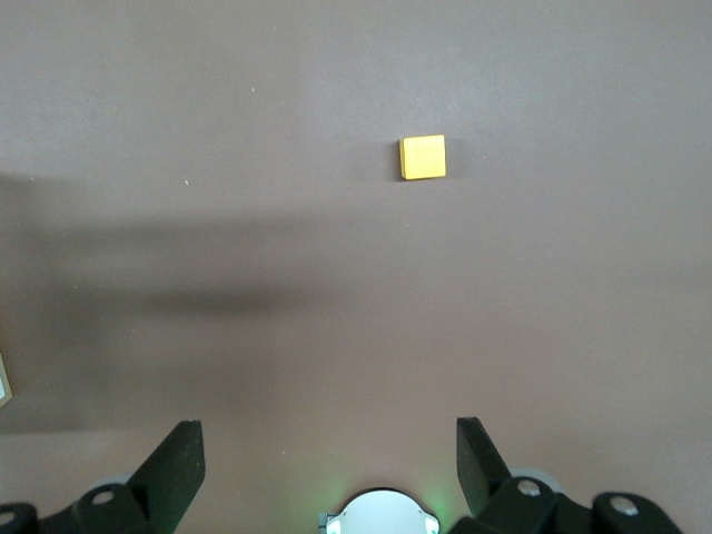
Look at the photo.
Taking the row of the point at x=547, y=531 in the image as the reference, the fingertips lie above it.
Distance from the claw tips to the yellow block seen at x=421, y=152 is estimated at 41.9 centimeters.
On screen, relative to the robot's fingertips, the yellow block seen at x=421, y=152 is higher.
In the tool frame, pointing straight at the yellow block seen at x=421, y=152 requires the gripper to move up.
